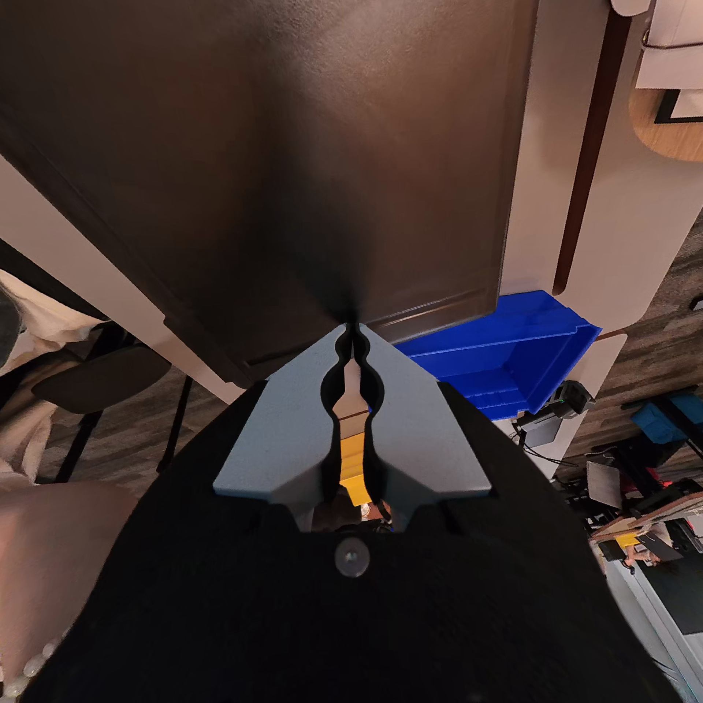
- The point at (332,258) and the point at (304,680): distance? Measure in centimeters. Return JSON.
- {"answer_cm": 12.0}
- How much distance separates the camera from the point at (304,680)? Measure in centimeters. Return JSON.
- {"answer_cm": 3.8}
- Of the two, the point at (694,685) and the point at (395,350), which is closest to the camera? Return JSON.
- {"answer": "point at (395,350)"}
